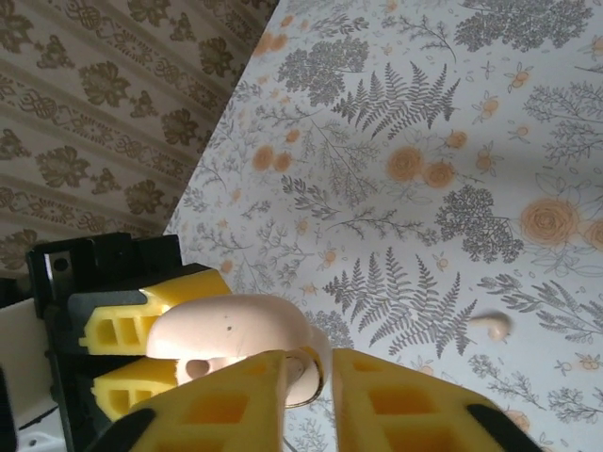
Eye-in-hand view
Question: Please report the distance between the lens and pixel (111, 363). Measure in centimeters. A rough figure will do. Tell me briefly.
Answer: The distance from the camera to pixel (111, 363) is 16 cm.

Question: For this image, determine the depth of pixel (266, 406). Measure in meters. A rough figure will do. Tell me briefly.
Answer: Measured from the camera, pixel (266, 406) is 0.06 m away.

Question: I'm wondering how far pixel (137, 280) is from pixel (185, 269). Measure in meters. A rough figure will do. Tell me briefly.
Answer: The distance from pixel (185, 269) to pixel (137, 280) is 0.02 m.

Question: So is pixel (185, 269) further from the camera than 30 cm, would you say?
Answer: No

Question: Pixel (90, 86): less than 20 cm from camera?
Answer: No

